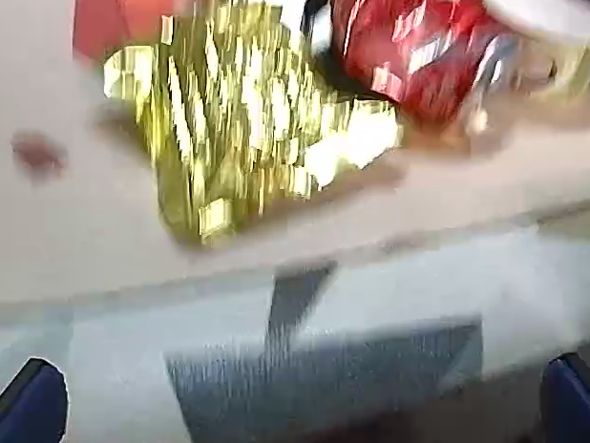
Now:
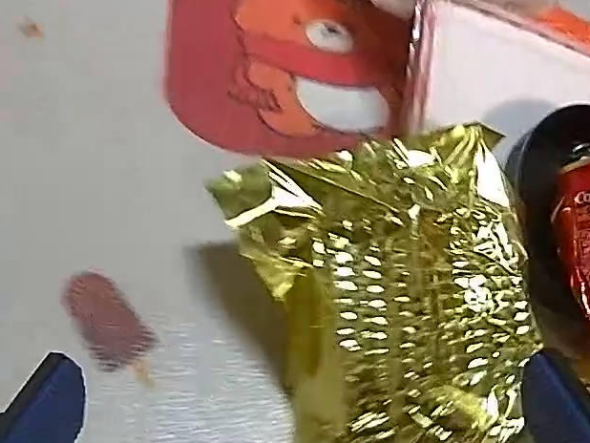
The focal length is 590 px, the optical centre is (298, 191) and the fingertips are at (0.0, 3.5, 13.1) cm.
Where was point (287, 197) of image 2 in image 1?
[135, 56]
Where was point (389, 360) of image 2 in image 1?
[204, 119]
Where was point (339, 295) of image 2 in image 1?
[171, 99]
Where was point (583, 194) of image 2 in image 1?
[339, 5]
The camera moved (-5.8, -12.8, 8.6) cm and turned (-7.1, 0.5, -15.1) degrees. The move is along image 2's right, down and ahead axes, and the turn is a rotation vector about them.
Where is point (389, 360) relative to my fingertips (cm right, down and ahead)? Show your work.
Same point in image 1: (204, 119)
Lens distortion: small
Without the rotation = (204, 119) rotated by (7.1, -0.5, 15.1) degrees = (229, 20)
Parallax in y = 20 − 360 = -340 px
Pixels from centre = 20 − 191 = -171 px
Depth = (focal length × move down − pixels from centre × move ahead) / parallax = (590 × (-12.8) − (-171) × 8.6) / (-340) = (-7552 − (-1470.6)) / (-340) = -6081.4 / (-340) = 17.9 cm
Right of the camera ≈ 2.9 cm
Down from the camera ≈ 5.3 cm
Offset = (right, down, depth) − fingertips = (2.9, 5.3, 17.9) − (0.0, 3.5, 13.1) = (2.9, 1.8, 4.8) cm
Between the fingers? no
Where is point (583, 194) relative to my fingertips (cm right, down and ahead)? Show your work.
Same point in image 1: (339, 5)
Lens distortion: noticeable, but triangulation still works here
Without the rotation = (339, 5) rotated by (7.1, -0.5, 15.1) degrees = (395, -60)
Parallax in y = -60 − 194 = -254 px
Pixels from centre = -60 − 191 = -251 px
Depth = (focal length × move down − pixels from centre × move ahead) / parallax = (590 × (-12.8) − (-251) × 8.6) / (-254) = (-7552 − (-2158.6)) / (-254) = -5393.4 / (-254) = 21.2 cm
Right of the camera ≈ 11.2 cm
Down from the camera ≈ 0.1 cm
Offset = (right, down, depth) − fingertips = (11.2, 0.1, 21.2) − (0.0, 3.5, 13.1) = (11.2, -3.4, 8.1) cm
Between the fingers? no
